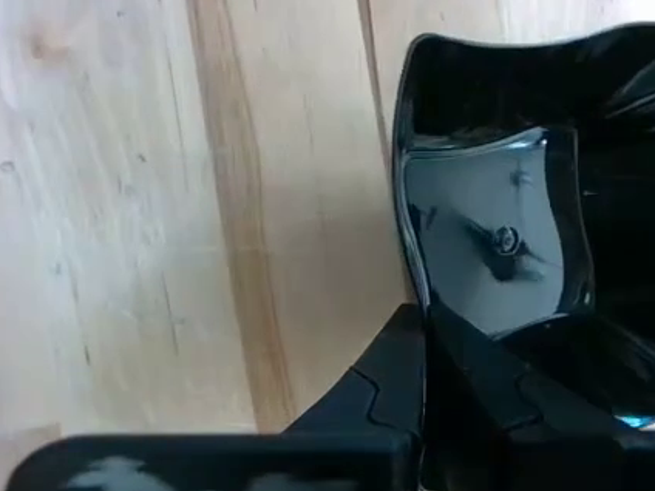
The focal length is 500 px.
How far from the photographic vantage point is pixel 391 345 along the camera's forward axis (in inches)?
3.25

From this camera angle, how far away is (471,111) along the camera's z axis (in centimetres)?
12.6

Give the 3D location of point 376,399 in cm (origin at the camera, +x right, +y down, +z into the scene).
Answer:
(0.6, 2.0, 6.4)

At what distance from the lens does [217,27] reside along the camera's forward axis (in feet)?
0.426

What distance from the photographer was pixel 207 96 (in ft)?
0.423

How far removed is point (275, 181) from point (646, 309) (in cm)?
10.4

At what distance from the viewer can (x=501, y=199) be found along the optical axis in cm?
13.3

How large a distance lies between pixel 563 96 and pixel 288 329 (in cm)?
9.2

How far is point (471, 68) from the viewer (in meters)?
0.117

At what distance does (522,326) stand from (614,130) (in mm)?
58

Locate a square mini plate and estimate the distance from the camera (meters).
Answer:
(575, 216), 0.134 meters

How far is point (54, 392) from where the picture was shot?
0.408 feet

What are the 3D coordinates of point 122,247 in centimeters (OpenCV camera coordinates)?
(-4.8, 0.1, 12.6)

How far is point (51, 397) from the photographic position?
124 mm

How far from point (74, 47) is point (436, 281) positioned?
0.105 metres
